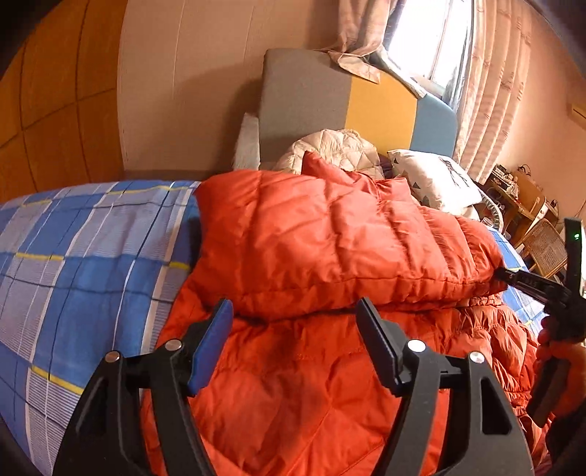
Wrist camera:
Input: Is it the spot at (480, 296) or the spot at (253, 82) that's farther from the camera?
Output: spot at (253, 82)
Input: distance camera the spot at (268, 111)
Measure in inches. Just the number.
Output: 32.8
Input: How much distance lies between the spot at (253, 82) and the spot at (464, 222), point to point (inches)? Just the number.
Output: 47.6
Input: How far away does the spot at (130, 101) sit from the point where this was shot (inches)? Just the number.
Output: 35.7
